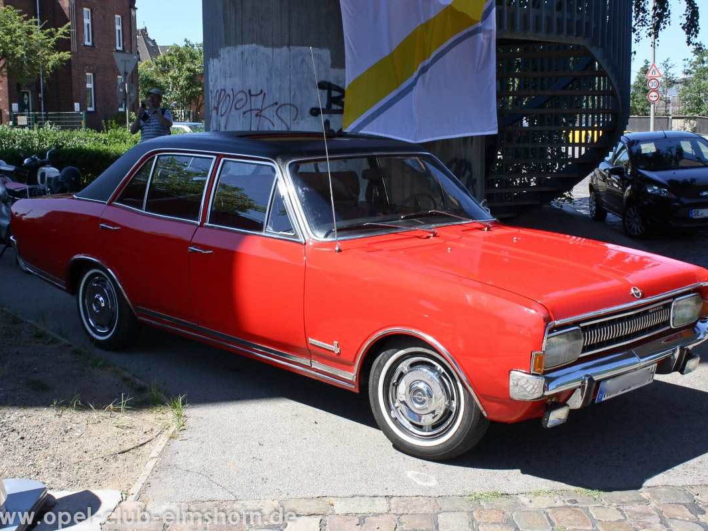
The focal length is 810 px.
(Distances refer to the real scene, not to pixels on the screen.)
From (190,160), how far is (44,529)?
2.82 metres

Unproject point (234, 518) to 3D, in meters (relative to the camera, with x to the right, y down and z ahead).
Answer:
(-0.55, 1.17, 3.76)

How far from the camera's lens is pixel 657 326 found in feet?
14.8

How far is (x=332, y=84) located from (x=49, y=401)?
17.6ft

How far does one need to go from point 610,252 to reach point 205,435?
264cm

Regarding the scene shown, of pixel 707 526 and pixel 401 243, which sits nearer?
pixel 707 526

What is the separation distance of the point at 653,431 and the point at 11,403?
3876 mm

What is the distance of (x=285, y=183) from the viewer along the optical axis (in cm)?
500

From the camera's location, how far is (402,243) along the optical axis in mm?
4822

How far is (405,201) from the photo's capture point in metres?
5.36

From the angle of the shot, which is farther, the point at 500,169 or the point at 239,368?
the point at 500,169

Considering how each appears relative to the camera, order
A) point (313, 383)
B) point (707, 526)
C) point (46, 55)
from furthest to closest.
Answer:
point (46, 55) > point (313, 383) > point (707, 526)

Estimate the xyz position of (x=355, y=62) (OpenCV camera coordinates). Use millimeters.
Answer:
(15, -2181, 8743)

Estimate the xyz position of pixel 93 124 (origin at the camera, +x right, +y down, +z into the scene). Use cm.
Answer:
(-1331, -720, 4161)

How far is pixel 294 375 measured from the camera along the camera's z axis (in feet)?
19.2

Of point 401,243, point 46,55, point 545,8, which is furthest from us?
point 46,55

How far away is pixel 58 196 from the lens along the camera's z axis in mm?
6909

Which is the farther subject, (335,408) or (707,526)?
(335,408)

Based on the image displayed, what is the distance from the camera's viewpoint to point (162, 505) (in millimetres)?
3859

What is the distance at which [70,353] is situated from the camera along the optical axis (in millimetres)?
6088

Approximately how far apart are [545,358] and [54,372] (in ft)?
11.5

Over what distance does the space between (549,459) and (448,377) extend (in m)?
0.81

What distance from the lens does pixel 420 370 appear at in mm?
4231
